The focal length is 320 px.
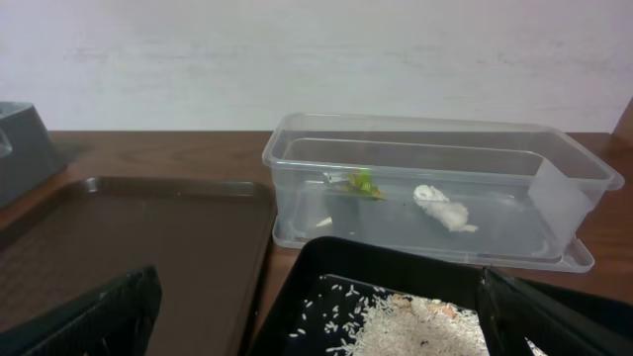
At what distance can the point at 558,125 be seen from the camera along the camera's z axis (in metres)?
0.594

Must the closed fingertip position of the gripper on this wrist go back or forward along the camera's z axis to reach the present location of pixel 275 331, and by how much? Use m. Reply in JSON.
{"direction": "forward", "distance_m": 0.148}

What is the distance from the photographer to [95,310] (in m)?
0.072

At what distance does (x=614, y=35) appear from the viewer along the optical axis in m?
0.516

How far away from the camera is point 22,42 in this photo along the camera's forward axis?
1.795 ft

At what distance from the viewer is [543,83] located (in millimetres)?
557

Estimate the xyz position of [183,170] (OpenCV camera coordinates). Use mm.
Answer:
(-199, -9, 491)

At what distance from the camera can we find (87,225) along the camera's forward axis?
0.373 metres

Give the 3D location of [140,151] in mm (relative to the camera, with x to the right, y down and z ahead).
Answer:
(-295, -42, 546)

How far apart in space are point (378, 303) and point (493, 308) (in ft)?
0.691

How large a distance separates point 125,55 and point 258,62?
23.3 cm

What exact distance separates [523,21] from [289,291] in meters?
0.552

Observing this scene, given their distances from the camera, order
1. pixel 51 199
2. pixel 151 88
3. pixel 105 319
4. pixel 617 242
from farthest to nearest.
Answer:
1. pixel 151 88
2. pixel 51 199
3. pixel 617 242
4. pixel 105 319

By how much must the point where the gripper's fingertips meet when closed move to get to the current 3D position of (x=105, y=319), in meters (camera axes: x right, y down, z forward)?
(-0.048, -0.001, -0.021)

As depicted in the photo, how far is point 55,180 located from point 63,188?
2.73 inches

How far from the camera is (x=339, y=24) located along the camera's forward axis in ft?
1.703

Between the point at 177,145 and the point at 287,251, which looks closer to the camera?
the point at 287,251

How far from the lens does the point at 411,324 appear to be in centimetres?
26.0

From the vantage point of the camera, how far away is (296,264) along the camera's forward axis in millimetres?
273

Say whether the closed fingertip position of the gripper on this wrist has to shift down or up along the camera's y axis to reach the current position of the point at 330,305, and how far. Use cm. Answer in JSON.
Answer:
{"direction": "down", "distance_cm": 7.8}

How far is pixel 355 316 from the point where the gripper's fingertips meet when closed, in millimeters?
197

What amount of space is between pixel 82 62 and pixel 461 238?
66.2 cm

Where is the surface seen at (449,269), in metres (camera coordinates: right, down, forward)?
(0.114, 0.078, 0.269)

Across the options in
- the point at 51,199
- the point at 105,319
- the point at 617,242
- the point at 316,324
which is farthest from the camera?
the point at 51,199

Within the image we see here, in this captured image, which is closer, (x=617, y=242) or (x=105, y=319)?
(x=105, y=319)

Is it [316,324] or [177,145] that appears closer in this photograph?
[316,324]

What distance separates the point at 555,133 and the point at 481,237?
15.3 centimetres
